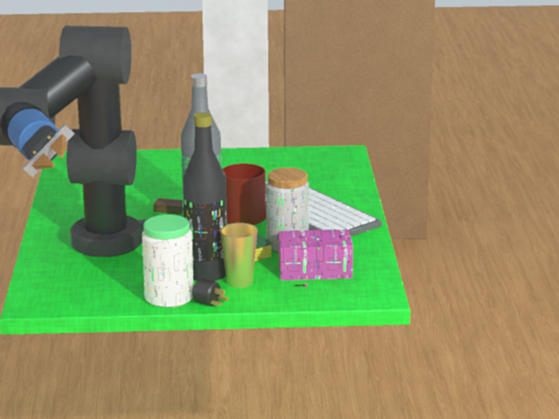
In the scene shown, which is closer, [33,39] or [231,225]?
[231,225]

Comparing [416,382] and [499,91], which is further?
[499,91]

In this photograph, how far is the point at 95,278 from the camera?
270.2 cm

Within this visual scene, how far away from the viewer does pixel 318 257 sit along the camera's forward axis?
267.8 centimetres

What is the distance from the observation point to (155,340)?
413.4 cm

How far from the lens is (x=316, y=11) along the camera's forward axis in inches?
175.03

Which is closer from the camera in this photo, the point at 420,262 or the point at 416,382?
the point at 416,382

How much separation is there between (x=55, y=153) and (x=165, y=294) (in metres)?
0.31

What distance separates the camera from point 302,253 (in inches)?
105.24

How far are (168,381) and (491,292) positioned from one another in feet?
3.42

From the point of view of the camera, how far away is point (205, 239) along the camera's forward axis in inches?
104.56

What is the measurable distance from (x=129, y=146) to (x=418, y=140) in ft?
6.56

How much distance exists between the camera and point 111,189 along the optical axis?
2.77 m

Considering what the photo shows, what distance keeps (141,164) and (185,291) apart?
27.03 inches

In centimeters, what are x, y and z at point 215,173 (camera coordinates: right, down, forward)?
(-11.1, -6.3, 262.3)

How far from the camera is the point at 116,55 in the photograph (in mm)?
2640

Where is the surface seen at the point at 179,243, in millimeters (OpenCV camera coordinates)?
(-169, 58, 2548)
